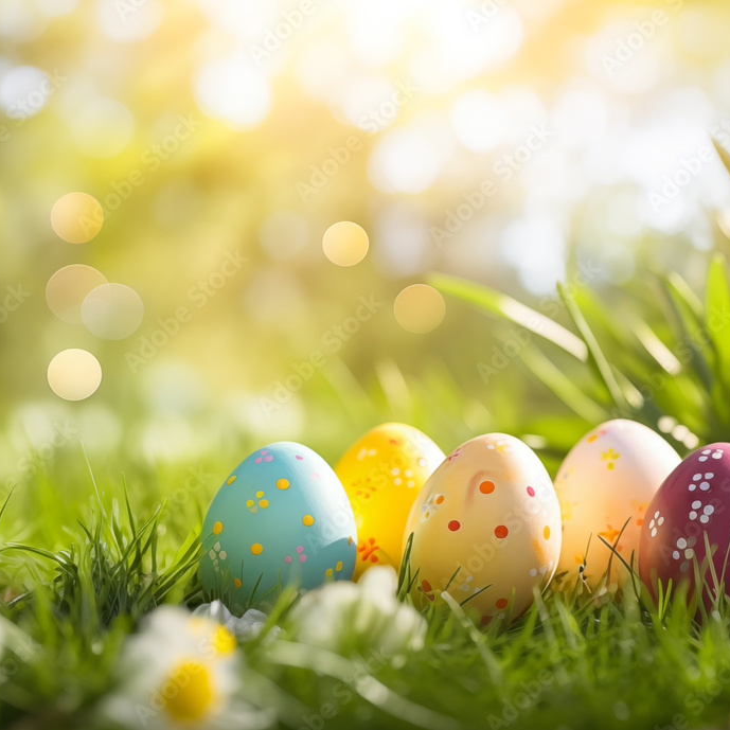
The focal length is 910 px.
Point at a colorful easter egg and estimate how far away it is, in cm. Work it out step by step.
Pixel: (485, 529)
Edges: (470, 613), (502, 433)
Apparent size = sqrt((502 - 470)**2 + (613 - 433)**2) = 183 px
True size ~ 5.4 cm
Depth = focal length * true size / apparent size = 910 * 5.4 / 183 = 26.9 cm
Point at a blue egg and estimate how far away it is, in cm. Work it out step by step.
Pixel: (277, 528)
Edges: (211, 595), (332, 468)
Apparent size = sqrt((332 - 211)**2 + (595 - 468)**2) = 175 px
True size ~ 5.3 cm
Depth = focal length * true size / apparent size = 910 * 5.3 / 175 = 27.6 cm
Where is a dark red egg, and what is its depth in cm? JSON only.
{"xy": [722, 523], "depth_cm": 26.0}
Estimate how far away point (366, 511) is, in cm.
30.6
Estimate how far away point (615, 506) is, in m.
0.293
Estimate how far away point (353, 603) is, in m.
0.218
